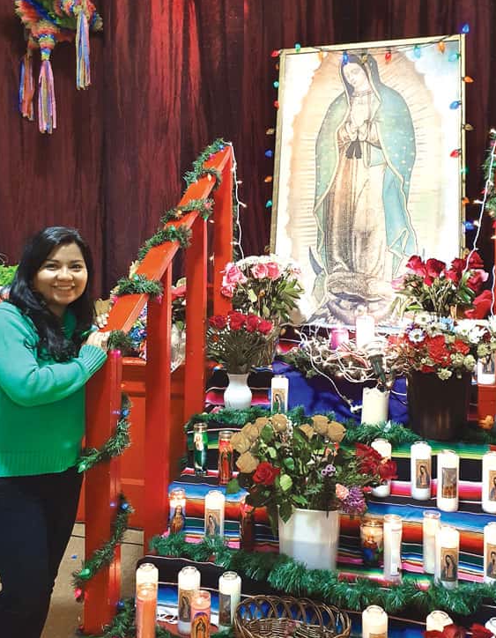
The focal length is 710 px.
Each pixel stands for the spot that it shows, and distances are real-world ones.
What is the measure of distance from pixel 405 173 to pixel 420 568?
199 centimetres

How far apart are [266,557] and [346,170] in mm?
2101

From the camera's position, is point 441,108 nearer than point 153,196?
Yes

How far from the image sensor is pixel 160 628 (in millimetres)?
2061

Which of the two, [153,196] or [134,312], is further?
[153,196]

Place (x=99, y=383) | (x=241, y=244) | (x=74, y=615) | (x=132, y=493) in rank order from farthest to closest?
(x=241, y=244) > (x=132, y=493) > (x=74, y=615) > (x=99, y=383)

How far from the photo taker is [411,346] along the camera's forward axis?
8.01 feet

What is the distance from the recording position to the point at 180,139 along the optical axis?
3996 mm

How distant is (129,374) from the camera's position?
3165mm

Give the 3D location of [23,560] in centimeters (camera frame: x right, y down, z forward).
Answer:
(-58, 62, 186)

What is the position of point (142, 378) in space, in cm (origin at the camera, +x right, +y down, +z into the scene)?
(-47, 26, 317)

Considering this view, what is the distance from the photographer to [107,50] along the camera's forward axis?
4.03 m

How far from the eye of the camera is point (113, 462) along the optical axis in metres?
2.05

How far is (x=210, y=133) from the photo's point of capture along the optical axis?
13.1ft

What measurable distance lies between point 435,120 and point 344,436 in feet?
6.01

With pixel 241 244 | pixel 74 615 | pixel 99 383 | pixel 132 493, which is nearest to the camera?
pixel 99 383

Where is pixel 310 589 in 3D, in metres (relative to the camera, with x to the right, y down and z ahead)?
(0.17, 0.74, 1.96)

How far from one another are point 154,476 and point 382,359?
3.16 feet

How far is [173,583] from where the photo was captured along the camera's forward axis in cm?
219

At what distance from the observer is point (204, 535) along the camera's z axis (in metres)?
2.31

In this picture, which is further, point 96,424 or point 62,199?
point 62,199

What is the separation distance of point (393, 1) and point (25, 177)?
235 cm

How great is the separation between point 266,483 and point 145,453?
0.57 meters
